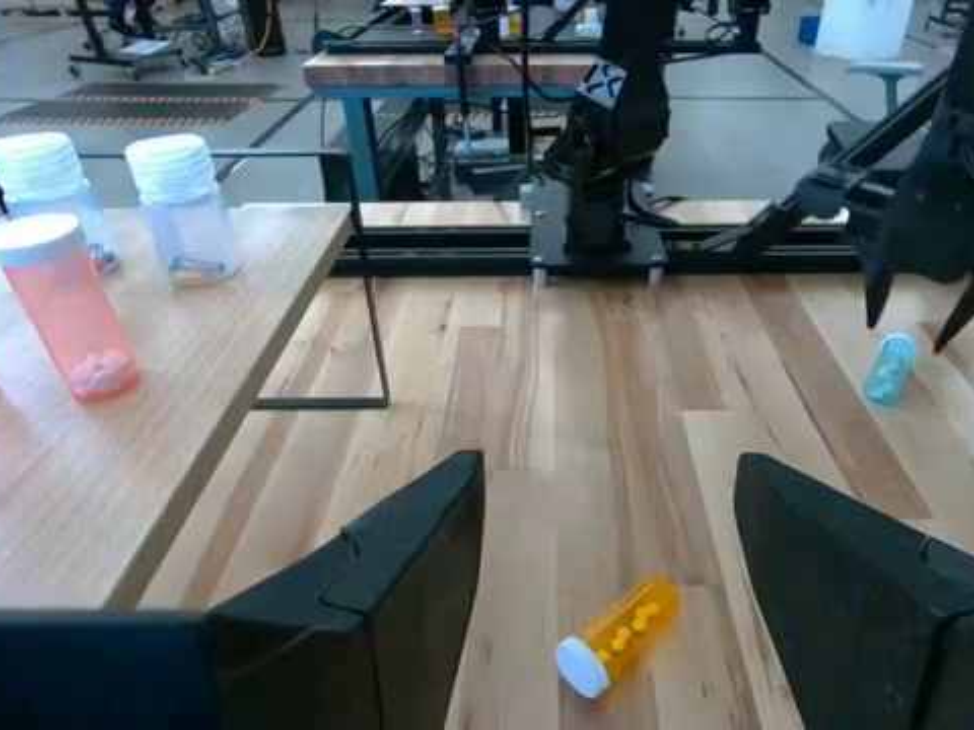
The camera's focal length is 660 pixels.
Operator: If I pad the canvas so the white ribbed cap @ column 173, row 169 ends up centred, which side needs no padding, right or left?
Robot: right
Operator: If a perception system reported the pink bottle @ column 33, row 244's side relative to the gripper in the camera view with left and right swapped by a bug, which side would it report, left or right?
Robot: right
